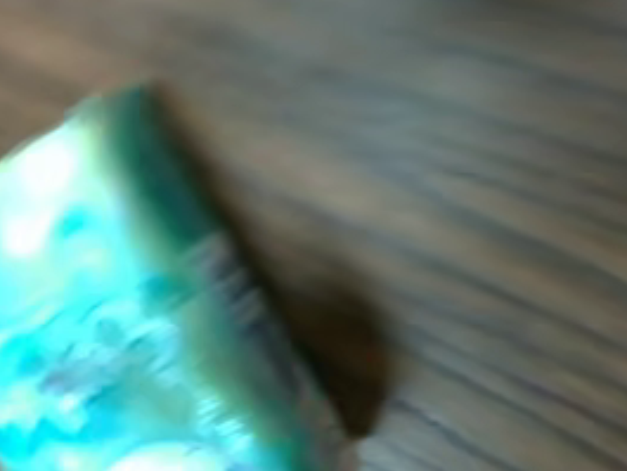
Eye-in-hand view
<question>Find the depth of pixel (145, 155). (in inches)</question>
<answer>The depth is 4.4 inches.</answer>
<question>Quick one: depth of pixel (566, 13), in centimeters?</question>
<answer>Depth: 10.9 centimeters.</answer>
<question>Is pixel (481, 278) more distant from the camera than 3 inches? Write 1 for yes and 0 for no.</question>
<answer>1</answer>
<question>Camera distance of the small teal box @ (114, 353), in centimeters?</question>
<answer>Somewhere near 10.9 centimeters.</answer>
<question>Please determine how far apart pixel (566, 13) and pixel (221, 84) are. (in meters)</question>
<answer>approx 0.052 meters</answer>
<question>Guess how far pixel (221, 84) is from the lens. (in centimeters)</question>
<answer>12.5 centimeters or so.</answer>
